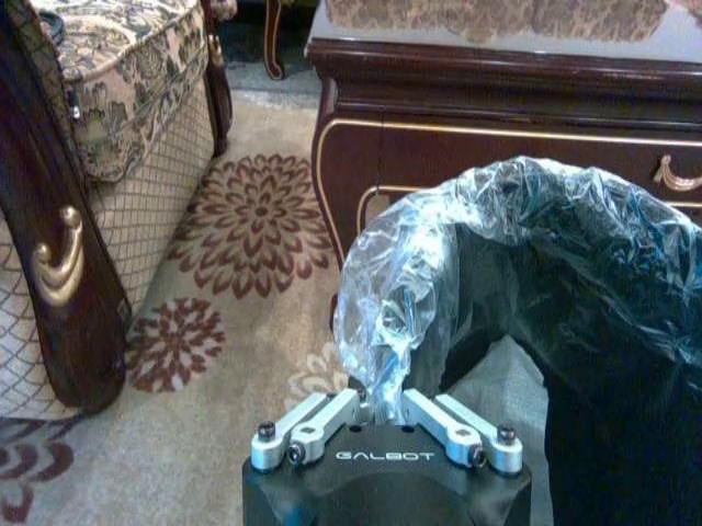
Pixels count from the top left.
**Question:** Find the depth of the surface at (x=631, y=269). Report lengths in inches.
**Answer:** Roughly 8.3 in.

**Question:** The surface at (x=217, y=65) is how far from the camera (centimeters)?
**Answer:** 115.8 cm, roughly.

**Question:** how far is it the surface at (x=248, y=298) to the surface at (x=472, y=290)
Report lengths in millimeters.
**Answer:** ~754 mm

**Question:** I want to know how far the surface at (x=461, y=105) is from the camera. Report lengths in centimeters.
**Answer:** Roughly 57.5 cm from the viewpoint.

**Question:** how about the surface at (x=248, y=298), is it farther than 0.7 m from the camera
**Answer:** Yes.

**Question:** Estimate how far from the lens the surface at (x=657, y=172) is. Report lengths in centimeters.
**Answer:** Around 63.4 cm.

